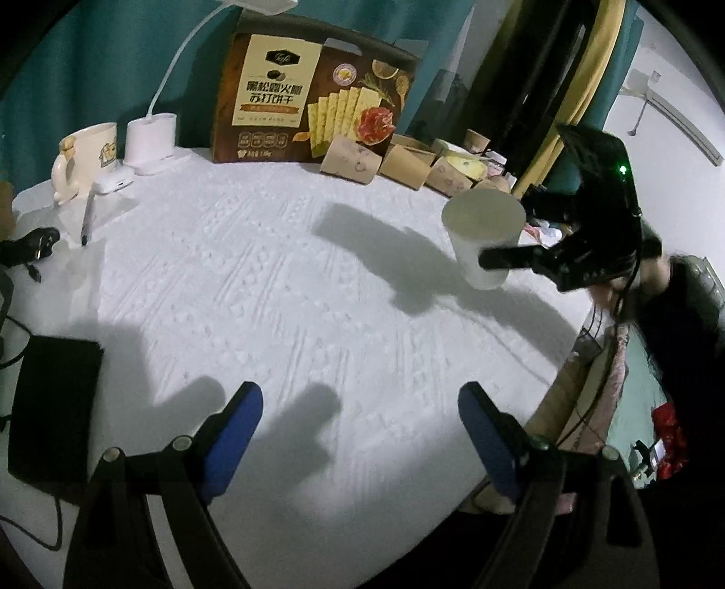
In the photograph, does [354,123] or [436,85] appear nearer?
[354,123]

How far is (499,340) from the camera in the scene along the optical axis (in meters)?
0.264

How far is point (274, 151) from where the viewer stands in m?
0.386

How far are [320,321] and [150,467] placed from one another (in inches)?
6.32

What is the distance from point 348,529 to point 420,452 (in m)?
0.069

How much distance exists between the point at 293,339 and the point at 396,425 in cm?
9.1

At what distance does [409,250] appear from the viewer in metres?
0.322

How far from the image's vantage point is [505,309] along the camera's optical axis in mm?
310

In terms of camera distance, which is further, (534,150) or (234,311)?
(534,150)

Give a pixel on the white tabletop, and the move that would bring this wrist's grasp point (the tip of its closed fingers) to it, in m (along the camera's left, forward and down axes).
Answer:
(272, 281), offset (0.071, 0.090, -0.057)

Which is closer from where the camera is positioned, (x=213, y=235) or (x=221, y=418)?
(x=221, y=418)

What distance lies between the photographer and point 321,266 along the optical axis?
25.3cm

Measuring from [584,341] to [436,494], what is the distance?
206.8cm

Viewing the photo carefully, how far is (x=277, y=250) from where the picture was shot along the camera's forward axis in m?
0.248

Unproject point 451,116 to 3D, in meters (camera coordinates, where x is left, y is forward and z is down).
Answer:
(-0.471, 1.127, -0.984)

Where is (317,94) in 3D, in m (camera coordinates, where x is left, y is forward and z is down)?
(0.066, 0.338, -0.334)

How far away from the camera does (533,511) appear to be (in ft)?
0.141

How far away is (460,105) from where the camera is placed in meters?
1.067
